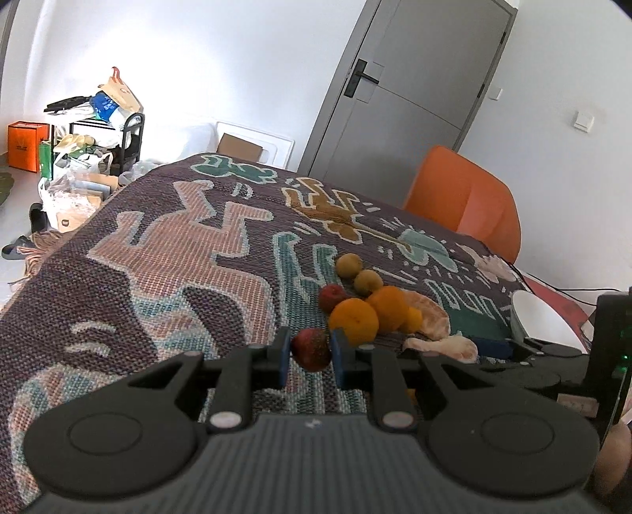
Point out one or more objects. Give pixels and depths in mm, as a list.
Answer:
- tabletop (166, 253): 228 mm
- small red fruit (312, 349): 127 mm

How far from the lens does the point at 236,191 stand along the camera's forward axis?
367mm

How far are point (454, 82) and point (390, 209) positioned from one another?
1488 mm

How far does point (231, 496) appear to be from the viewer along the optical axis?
3.7 centimetres

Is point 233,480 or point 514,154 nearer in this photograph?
point 233,480

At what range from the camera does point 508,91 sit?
1.188 meters

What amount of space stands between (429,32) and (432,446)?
190.7 cm

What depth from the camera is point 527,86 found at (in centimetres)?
103.3

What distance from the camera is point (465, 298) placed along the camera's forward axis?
358mm

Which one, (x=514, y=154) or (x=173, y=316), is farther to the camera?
(x=514, y=154)

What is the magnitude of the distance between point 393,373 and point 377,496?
4.8cm

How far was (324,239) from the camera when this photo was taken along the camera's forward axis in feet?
1.117

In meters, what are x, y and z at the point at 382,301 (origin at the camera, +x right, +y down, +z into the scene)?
(0.057, 0.031, 0.236)

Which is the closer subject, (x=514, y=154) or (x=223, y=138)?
(x=514, y=154)

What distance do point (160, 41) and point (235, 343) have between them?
185.0 centimetres

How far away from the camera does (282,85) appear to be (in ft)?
4.616

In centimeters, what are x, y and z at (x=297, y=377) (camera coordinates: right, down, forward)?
(-1.0, 7.6, 18.6)

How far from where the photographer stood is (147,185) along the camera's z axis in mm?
308
